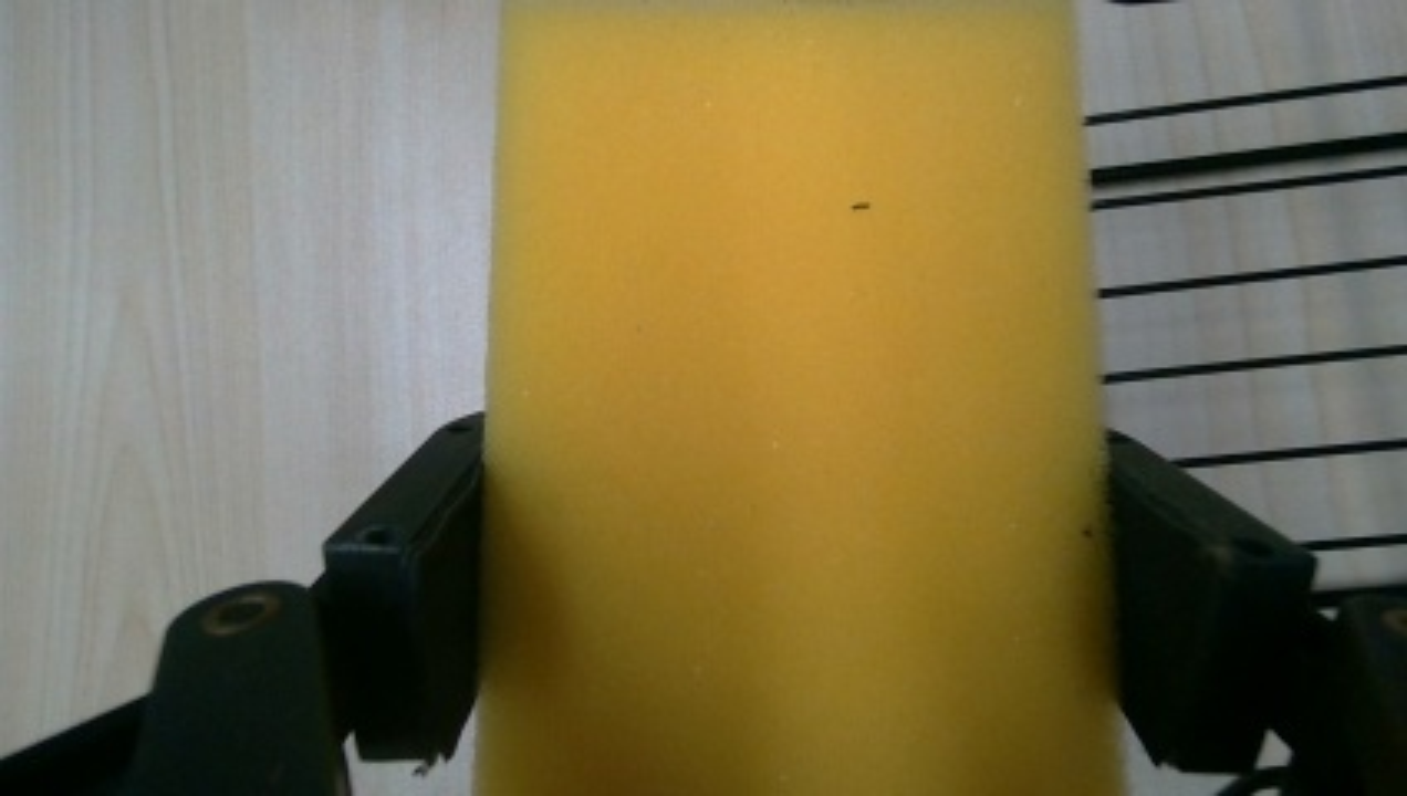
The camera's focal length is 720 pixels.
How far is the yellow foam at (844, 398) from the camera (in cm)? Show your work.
Physical size ~ 6.0 cm
Opposite edges: (489, 398), (1096, 398)
Apparent size = 1096 - 489 = 607 px
Distance from the camera = focal length * physical size / apparent size = 720 * 6.0 / 607 = 7.1 cm
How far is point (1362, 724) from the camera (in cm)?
5.4
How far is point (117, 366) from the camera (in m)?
0.195
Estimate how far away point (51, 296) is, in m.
0.199
